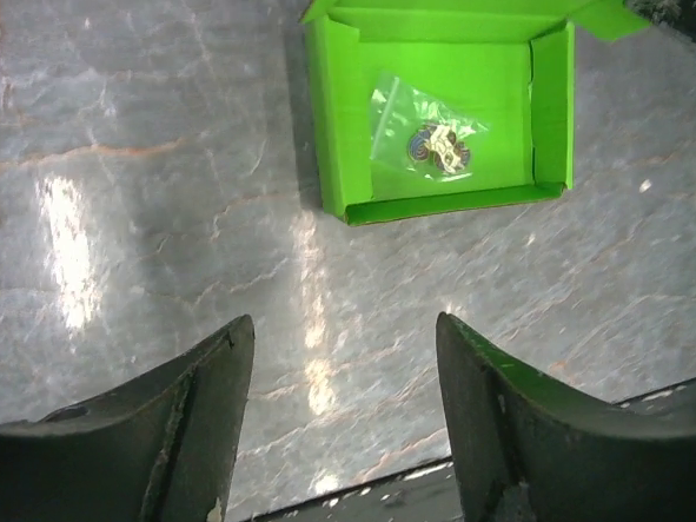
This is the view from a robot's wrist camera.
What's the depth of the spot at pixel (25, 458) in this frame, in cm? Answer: Close to 4.7cm.
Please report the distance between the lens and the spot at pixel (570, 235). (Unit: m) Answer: I'd say 0.280m.
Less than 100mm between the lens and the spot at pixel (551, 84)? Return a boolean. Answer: False
